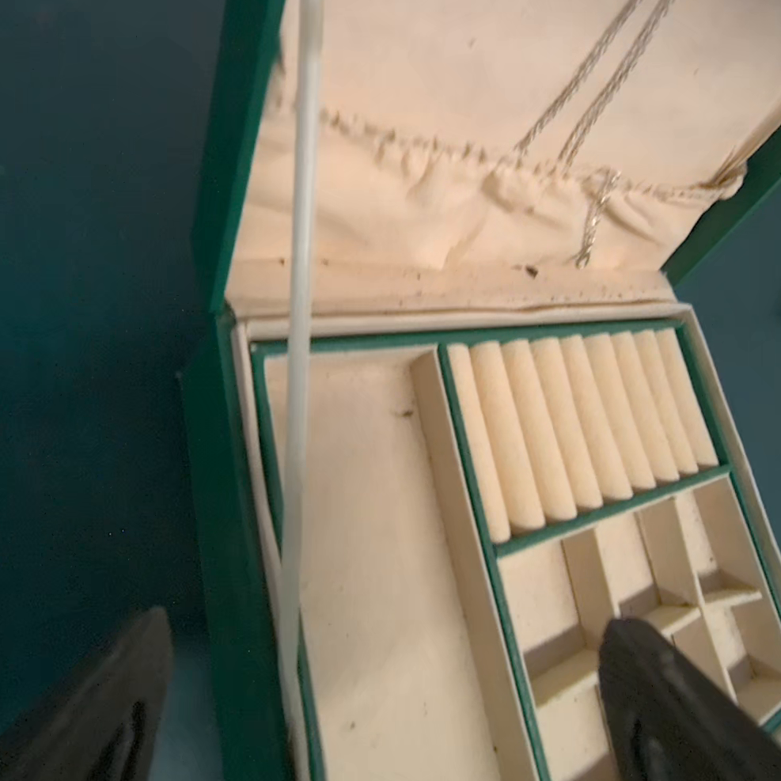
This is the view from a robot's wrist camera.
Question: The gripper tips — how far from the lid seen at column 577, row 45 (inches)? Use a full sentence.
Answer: The lid seen at column 577, row 45 is located 6.1in from the end effector's fingertips.

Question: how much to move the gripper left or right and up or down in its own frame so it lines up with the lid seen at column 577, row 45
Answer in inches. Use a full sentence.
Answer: To line the gripper up with the lid seen at column 577, row 45 in its own frame, it should move 2.2in to the right and 3.6in up.

